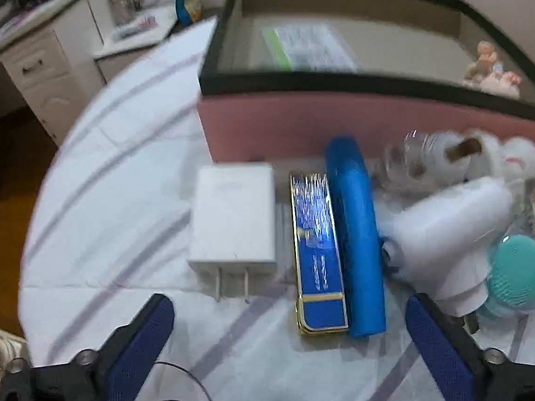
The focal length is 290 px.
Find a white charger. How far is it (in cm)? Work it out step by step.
Location: (233, 236)
Endpoints: (191, 232), (275, 230)
Span in pixels = sqrt((275 - 191)**2 + (232 - 230)**2) = 84 px
Physical span ~ 3.6 cm
Depth = focal length * physical span / span in pixels = 290 * 3.6 / 84 = 12.4 cm
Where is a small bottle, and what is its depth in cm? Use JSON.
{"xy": [121, 4], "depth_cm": 79.1}
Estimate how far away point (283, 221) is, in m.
0.142
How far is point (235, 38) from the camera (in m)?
0.214
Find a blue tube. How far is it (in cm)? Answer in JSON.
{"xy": [349, 183], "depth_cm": 13.3}
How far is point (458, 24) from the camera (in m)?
0.259
